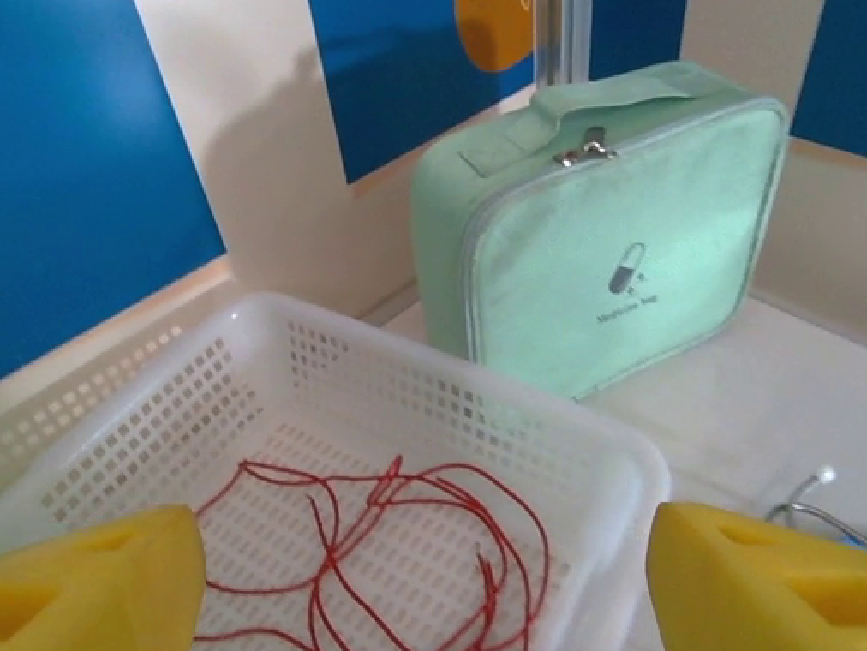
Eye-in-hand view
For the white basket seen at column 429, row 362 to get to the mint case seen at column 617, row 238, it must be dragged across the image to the right.
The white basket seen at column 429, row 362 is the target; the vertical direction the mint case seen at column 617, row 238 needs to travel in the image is down.
